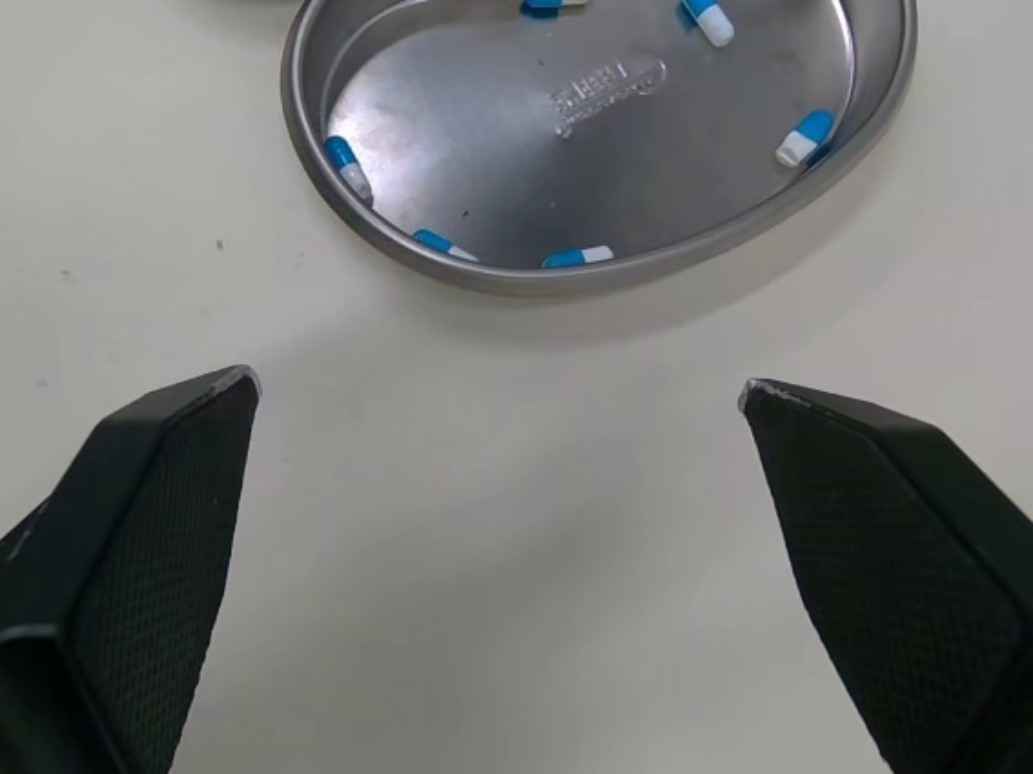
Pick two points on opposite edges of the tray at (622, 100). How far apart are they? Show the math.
Real span: about 16.3 cm
Edge pixels: (283, 100), (902, 100)
Apparent span = 902 - 283 = 619 px
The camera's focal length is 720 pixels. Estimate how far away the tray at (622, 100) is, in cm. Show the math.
Depth = focal length * real span / apparent span = 720 * 16.3 / 619 = 19.0 cm
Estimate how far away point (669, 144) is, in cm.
20.4
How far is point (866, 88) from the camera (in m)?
0.20
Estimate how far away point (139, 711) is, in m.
0.06
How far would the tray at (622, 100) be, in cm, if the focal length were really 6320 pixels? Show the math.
Depth = focal length * real span / apparent span = 6320 * 16.3 / 619 = 166.4 cm
